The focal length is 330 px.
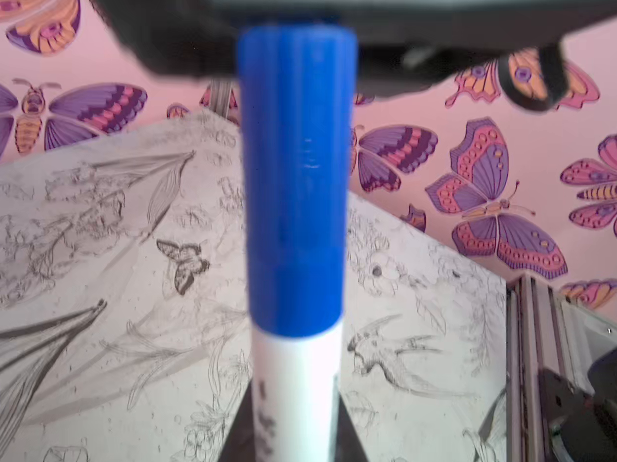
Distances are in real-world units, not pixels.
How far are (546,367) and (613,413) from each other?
16.3cm

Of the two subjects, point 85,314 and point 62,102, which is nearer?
point 85,314

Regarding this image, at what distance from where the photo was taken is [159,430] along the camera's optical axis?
291mm

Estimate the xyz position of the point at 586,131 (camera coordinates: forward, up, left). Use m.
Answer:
(0.514, 0.142, -0.415)

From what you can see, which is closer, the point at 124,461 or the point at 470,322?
the point at 124,461

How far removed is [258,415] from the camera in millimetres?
56

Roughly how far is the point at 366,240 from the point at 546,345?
0.969 ft

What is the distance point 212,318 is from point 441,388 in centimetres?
27.9

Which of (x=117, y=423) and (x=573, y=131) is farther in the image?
(x=573, y=131)

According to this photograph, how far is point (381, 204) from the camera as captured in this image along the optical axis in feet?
2.356

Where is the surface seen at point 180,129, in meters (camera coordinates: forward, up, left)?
(0.656, 0.197, 0.265)

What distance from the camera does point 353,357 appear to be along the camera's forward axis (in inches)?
16.01

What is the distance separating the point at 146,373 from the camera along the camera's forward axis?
12.52 inches

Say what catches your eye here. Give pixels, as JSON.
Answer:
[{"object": "pen", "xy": [295, 403]}, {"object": "blue cap", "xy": [295, 173]}]

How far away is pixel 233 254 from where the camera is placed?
1.504 ft

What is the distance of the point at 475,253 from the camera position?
2.213 ft

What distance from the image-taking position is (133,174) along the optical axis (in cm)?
51.2

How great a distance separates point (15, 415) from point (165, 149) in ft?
1.408
